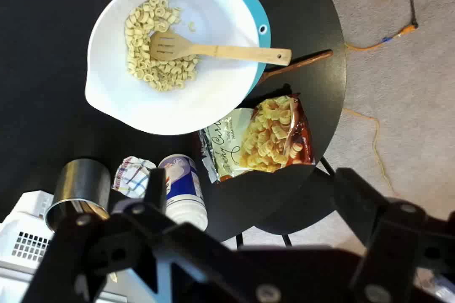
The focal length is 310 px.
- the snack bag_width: 163 millimeters.
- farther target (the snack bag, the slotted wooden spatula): The snack bag.
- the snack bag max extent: 278 millimeters.
